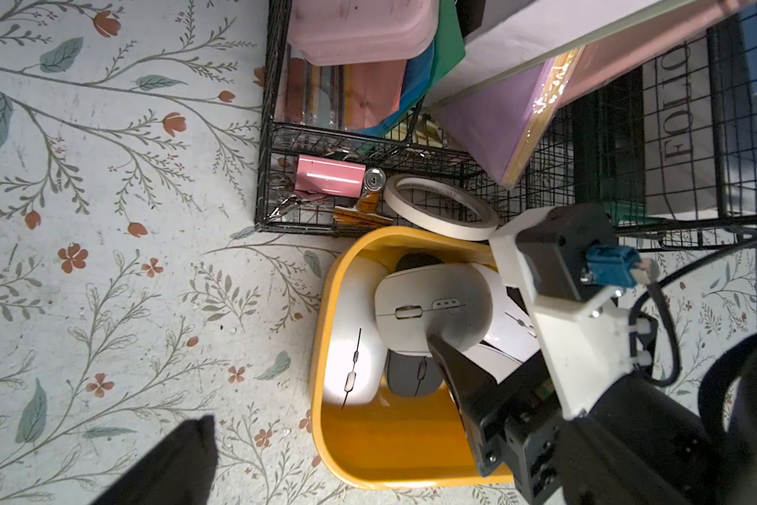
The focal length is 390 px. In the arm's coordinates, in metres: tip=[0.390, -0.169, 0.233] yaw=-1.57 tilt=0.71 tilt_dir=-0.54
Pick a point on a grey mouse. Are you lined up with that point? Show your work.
Grey mouse: pixel (432, 307)
Spot straight below the gripper: (264, 325)
Gap right in the image ≈ 0.105 m
Gap up in the image ≈ 0.014 m
Image right, in the arm's axes = (cos(yaw), sin(yaw)) = (cos(-1.57), sin(-1.57)) = (0.001, -1.000)
Image up, in the arm's axes = (-sin(yaw), cos(yaw)) = (1.000, 0.001)
Move = gap right * image right + gap up * image up = 0.105 * (0.001, -1.000) + 0.014 * (1.000, 0.001) = (0.014, -0.105) m
Target = tip + move = (0.390, -0.169) + (0.014, -0.105) = (0.404, -0.274) m
Distance to move = sqrt(0.014^2 + (-0.105)^2) = 0.106 m
Lined up (within 0.02 m)? 0.106 >= 0.02, so no
